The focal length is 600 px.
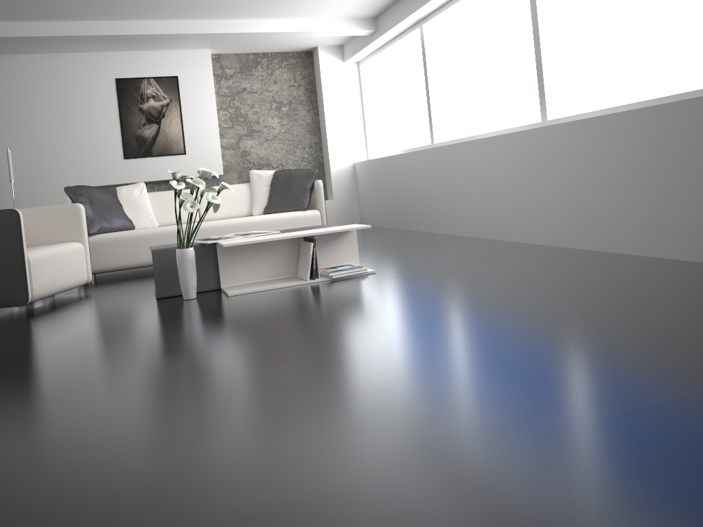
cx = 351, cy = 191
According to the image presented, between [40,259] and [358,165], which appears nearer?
[40,259]

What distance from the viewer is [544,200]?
4.44 meters

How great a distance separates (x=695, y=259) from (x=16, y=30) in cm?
610

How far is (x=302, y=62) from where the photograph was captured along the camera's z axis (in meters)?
8.48

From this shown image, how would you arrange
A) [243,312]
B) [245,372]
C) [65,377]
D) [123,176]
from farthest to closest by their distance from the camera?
[123,176] → [243,312] → [65,377] → [245,372]

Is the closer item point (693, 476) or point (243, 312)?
point (693, 476)

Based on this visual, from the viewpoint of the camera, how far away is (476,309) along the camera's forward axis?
2.66 meters

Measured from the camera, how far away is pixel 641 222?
3.58m

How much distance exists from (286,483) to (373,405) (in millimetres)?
432

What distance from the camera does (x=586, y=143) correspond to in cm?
395

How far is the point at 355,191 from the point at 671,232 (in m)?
5.32

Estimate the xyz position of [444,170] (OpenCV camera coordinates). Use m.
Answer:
(0.90, -0.20, 5.88)

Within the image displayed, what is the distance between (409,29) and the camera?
267 inches

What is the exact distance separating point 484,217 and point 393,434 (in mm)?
3968

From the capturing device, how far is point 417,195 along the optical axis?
257 inches

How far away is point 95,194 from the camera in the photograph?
5.33 m

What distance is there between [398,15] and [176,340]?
4811 mm

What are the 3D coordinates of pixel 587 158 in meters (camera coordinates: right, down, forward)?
(1.55, -0.22, 3.96)

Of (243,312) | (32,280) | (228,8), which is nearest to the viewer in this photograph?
(243,312)

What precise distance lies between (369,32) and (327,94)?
135cm

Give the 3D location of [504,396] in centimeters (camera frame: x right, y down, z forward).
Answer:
(41, 55, 162)

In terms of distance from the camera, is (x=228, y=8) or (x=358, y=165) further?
(x=358, y=165)

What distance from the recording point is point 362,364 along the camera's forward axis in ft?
6.68
